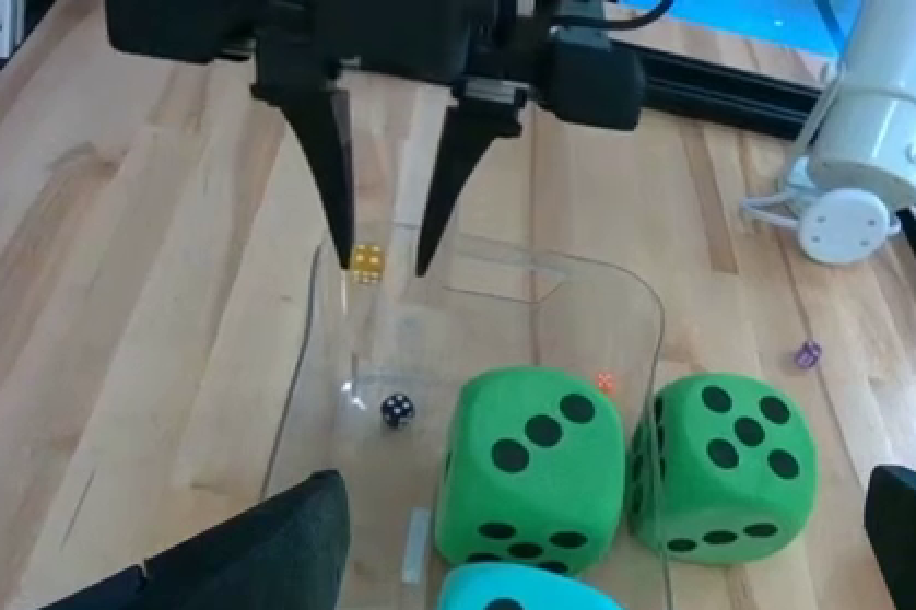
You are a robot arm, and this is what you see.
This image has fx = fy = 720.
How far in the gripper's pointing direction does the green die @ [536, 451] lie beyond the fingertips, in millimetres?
191 millimetres
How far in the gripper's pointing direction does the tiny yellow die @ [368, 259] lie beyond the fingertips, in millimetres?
202 millimetres
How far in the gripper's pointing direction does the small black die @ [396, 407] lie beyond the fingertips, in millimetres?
266 millimetres
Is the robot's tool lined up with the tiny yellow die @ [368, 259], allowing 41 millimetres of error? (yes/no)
No
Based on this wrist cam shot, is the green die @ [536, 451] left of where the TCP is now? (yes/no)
Yes
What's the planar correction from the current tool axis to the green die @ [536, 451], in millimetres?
Left by 21 millimetres, down by 79 millimetres
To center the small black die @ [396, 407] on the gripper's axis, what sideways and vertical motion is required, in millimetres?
Left by 100 millimetres, down by 88 millimetres
